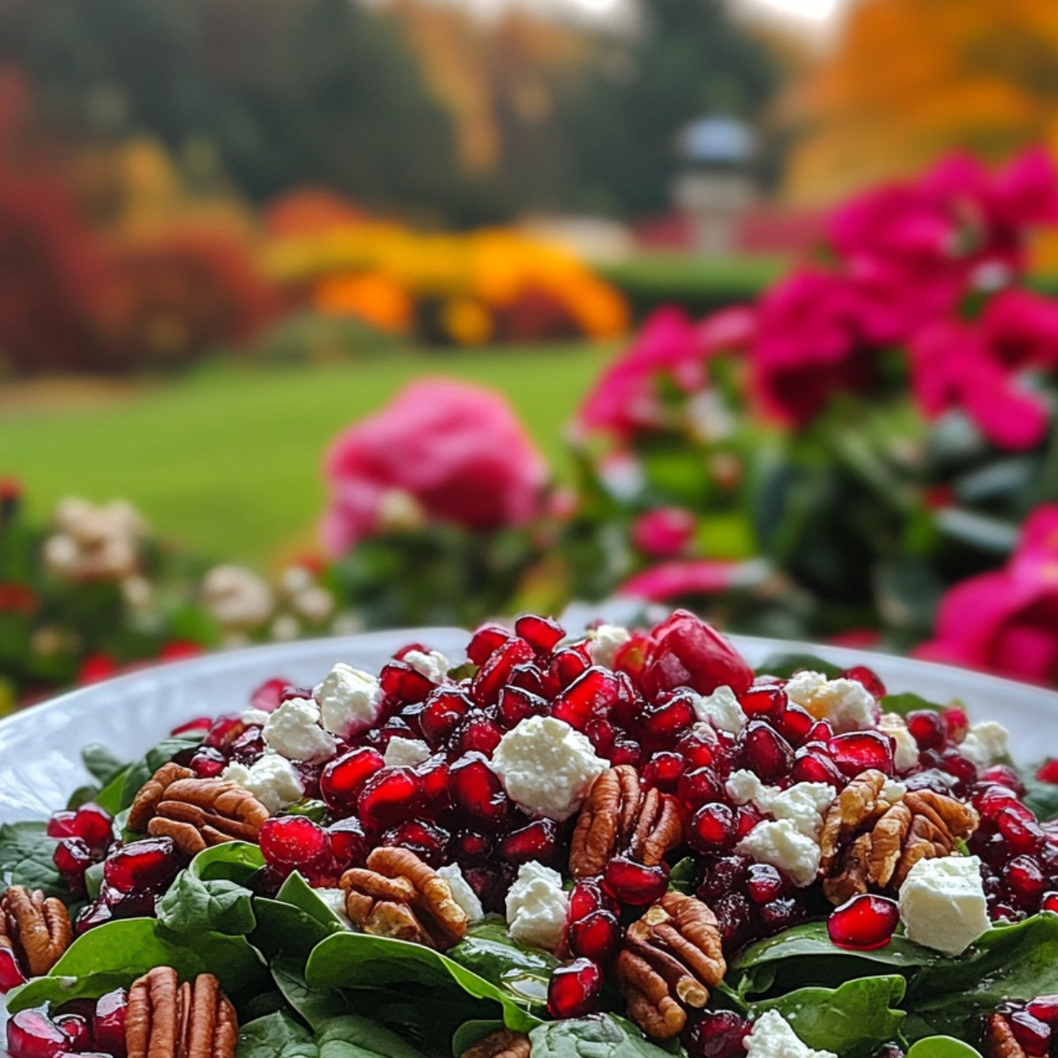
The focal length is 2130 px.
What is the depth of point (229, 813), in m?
0.362
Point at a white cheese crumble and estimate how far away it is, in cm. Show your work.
Pixel: (547, 766)
Opposite edges: (501, 739), (587, 792)
Size in pixels = sqrt((587 - 501)**2 + (792 - 739)**2) = 101 px
True size ~ 1.7 cm
Depth = focal length * true size / size in pixels = 2130 * 1.7 / 101 = 35.9 cm
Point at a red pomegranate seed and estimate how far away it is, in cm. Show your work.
Pixel: (478, 792)
Opposite edges: (459, 758), (499, 826)
Size in pixels = sqrt((499 - 459)**2 + (826 - 758)**2) = 79 px
True size ~ 1.3 cm
Depth = focal length * true size / size in pixels = 2130 * 1.3 / 79 = 35.1 cm
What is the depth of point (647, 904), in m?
0.343
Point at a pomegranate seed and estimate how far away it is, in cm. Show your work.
Pixel: (141, 864)
Opposite edges: (104, 878), (175, 853)
Size in pixels = sqrt((175 - 104)**2 + (878 - 853)**2) = 75 px
True size ~ 1.3 cm
Depth = focal length * true size / size in pixels = 2130 * 1.3 / 75 = 36.9 cm
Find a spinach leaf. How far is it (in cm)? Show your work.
Pixel: (134, 958)
Opposite edges: (7, 994), (250, 948)
Size in pixels = sqrt((250 - 7)**2 + (994 - 948)**2) = 247 px
True size ~ 3.9 cm
Depth = focal length * true size / size in pixels = 2130 * 3.9 / 247 = 33.6 cm
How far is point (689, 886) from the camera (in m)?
0.353
